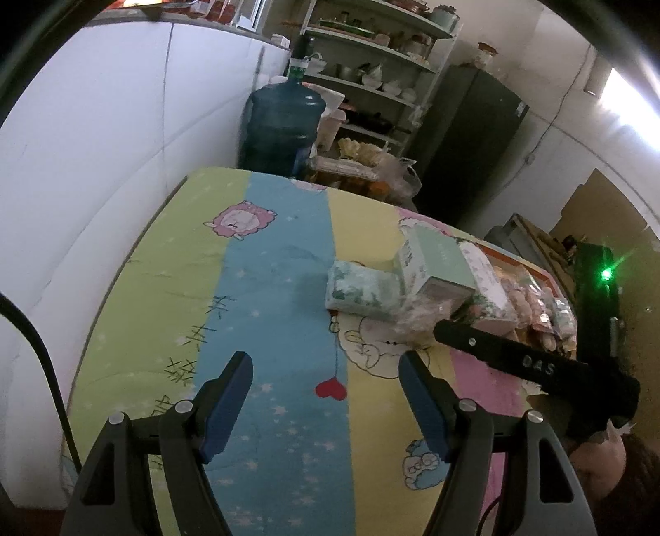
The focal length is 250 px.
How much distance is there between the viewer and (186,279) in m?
0.229

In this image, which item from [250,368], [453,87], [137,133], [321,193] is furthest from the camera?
[453,87]

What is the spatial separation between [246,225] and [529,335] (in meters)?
0.474

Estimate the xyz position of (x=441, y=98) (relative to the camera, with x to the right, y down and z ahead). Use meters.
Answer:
(0.904, -1.507, 1.438)

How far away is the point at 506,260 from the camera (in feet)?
1.351

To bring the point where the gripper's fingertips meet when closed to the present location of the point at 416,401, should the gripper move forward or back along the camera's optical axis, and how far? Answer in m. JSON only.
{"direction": "back", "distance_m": 0.040}

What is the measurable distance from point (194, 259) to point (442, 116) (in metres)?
2.026

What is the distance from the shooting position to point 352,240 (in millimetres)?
334

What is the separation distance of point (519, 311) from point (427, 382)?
326 millimetres

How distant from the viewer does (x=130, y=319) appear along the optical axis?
7.23 inches

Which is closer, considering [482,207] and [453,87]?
[453,87]

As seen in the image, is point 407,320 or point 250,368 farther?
point 407,320

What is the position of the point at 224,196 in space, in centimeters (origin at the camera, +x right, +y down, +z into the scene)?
(-14.9, -13.3, 32.6)

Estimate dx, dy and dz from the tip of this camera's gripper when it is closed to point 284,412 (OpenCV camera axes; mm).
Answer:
(-34, 63, 51)

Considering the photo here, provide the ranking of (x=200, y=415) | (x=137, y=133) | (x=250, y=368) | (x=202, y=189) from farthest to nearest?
(x=202, y=189) → (x=137, y=133) → (x=250, y=368) → (x=200, y=415)

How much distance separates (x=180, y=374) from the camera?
0.568 feet

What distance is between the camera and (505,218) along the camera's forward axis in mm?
1655

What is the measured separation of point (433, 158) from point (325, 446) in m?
1.967

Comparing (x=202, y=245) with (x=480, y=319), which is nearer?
(x=480, y=319)

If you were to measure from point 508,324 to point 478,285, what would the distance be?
0.215 feet

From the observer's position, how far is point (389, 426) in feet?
0.636

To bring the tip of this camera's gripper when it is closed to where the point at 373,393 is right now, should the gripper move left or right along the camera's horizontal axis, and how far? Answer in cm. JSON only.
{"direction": "right", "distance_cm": 4.1}

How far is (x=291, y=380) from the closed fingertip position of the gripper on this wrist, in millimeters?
86

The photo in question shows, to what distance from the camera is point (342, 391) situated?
0.205 metres

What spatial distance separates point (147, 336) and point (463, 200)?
7.454 ft

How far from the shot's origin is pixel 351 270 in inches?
10.14

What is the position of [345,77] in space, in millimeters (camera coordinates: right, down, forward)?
(129, -1504, 1340)
